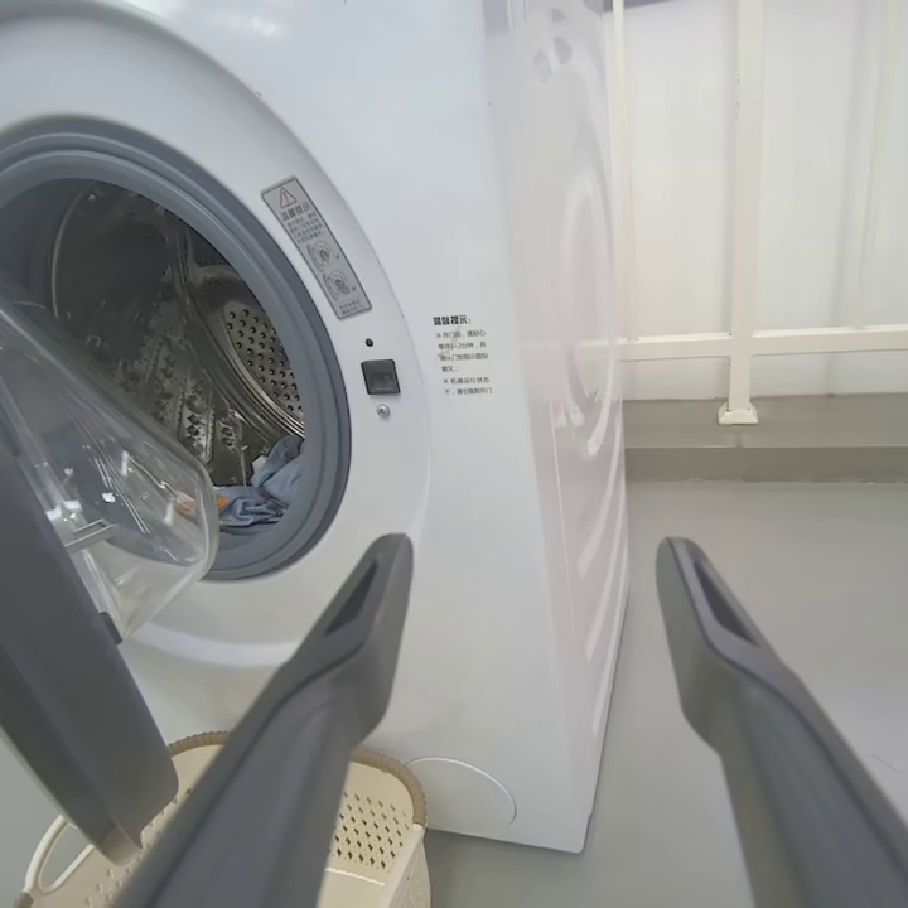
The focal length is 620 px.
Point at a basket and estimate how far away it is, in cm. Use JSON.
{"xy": [368, 872], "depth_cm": 53.7}
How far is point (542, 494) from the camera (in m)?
0.37
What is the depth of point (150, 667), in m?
0.55
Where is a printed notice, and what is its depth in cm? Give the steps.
Location: (284, 197)
Opposite edges: (278, 184), (358, 313)
Apparent size = √((358 − 278)² + (313 − 184)²) = 152 px
Real size ≈ 8.2 cm
Depth = focal length × real size ÷ apparent size = 620 × 8.2 ÷ 152 = 33.4 cm
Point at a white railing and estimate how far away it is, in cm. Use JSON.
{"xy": [738, 344], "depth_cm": 105.7}
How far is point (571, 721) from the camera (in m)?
0.47
